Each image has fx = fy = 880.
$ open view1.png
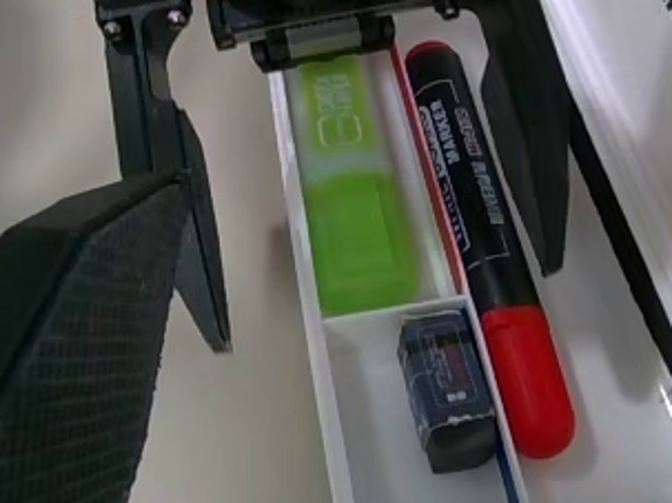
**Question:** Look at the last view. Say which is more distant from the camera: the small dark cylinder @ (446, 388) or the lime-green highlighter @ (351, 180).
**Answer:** The lime-green highlighter

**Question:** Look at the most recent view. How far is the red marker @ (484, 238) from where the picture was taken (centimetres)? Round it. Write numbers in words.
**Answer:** Twenty-two centimetres

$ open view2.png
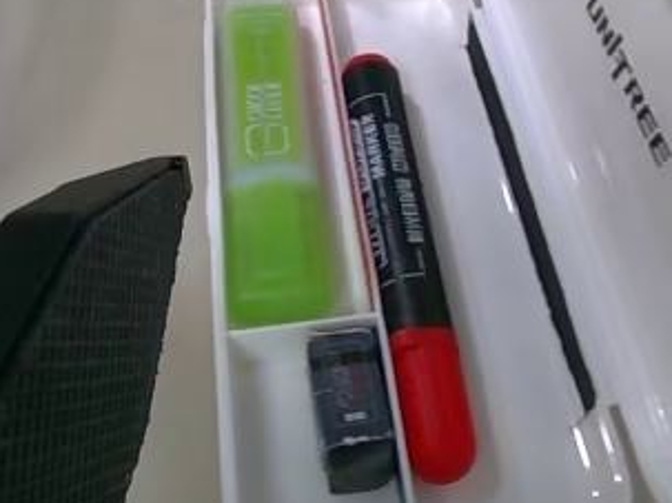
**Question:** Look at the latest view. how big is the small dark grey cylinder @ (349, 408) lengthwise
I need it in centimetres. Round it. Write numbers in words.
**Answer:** Three centimetres

